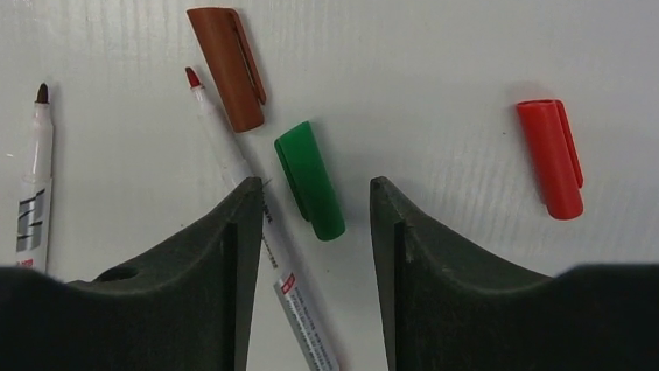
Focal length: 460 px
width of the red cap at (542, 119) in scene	0.5in.
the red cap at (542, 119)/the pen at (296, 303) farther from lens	The pen.
